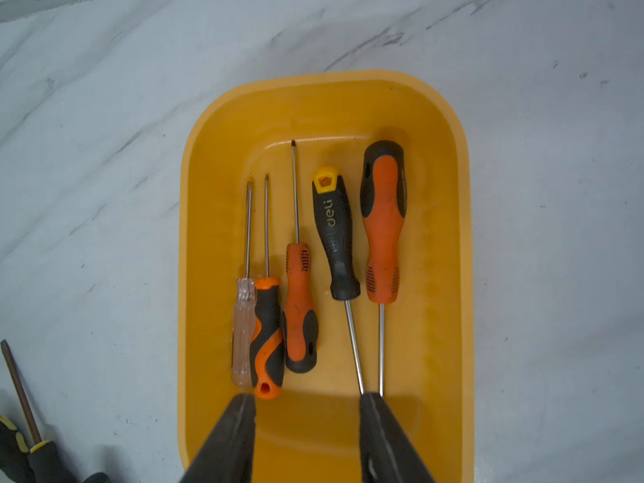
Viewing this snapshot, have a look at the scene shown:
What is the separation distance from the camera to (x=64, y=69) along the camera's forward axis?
28.4 centimetres

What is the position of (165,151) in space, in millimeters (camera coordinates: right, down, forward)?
(-134, -72, 265)

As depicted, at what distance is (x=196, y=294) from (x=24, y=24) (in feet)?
1.07

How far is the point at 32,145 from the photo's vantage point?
11.32 inches

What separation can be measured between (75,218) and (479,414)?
0.36 m

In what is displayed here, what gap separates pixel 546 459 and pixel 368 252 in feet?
0.55

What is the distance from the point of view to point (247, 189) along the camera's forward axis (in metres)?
0.25

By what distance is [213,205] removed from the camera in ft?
0.71

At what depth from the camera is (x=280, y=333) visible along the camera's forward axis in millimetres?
226

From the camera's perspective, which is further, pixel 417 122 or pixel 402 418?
pixel 402 418

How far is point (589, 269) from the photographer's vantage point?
0.705 ft

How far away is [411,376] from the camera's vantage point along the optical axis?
0.23m

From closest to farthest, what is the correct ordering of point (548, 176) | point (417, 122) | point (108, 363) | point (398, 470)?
point (398, 470) → point (417, 122) → point (548, 176) → point (108, 363)

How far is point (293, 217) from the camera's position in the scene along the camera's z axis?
243 millimetres

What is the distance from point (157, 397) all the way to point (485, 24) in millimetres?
367

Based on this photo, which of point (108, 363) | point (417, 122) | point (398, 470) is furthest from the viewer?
point (108, 363)

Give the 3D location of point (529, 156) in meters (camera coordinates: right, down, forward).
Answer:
(0.140, -0.054, 0.221)

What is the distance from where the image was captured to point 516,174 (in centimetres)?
22.2

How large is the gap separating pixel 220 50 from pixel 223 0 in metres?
0.04

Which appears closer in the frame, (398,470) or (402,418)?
(398,470)

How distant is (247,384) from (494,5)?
1.012 feet

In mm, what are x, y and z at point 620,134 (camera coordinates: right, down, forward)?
(192, -65, 213)

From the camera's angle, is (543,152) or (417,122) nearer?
(417,122)
